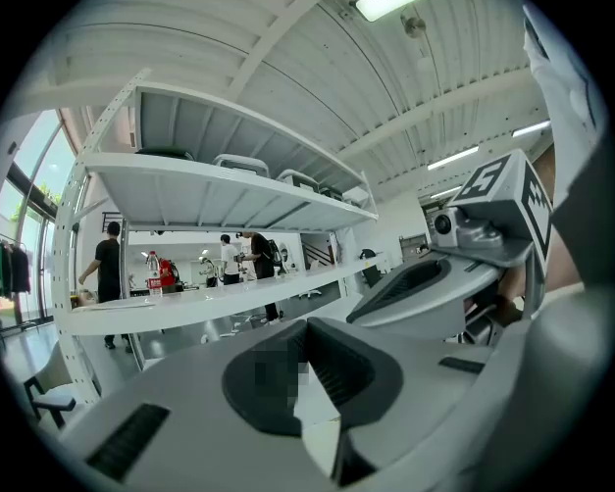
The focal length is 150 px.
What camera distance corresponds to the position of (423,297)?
7.3 cm

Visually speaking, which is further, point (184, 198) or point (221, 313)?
point (184, 198)

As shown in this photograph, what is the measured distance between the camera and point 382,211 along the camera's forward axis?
4818mm

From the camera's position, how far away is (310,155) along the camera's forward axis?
973mm

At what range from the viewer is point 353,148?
2130 millimetres

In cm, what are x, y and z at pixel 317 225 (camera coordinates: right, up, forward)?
(9.6, 19.8, 143.5)

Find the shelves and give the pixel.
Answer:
(139, 317)

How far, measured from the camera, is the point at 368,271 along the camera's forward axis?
1.729m

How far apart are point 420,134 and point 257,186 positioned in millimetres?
3184

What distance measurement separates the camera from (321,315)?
1213mm

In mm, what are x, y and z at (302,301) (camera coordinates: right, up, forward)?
(-118, -1363, 3496)

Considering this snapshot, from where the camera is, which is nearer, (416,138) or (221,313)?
(221,313)

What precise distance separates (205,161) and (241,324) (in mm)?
2228

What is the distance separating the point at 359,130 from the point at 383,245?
389.7cm

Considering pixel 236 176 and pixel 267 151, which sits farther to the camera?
pixel 267 151

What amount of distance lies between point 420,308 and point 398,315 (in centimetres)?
1.3

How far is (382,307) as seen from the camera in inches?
3.35

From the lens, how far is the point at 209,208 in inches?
25.94
